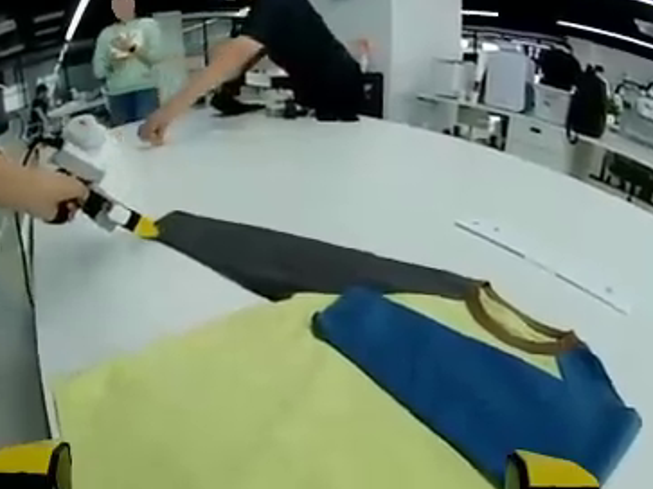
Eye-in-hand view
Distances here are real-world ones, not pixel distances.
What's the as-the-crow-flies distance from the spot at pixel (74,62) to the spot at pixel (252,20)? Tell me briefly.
About 5.510 meters, straight-line.
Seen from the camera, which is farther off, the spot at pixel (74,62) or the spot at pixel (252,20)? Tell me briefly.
The spot at pixel (74,62), I'd say.
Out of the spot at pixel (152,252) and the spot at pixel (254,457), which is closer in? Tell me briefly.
The spot at pixel (254,457), by the look of it.
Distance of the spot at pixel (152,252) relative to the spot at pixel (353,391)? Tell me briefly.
Close to 0.335 meters.
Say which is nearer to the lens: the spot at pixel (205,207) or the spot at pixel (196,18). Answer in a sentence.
The spot at pixel (205,207) is nearer.
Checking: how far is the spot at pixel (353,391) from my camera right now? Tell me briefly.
Somewhere near 0.282 meters.
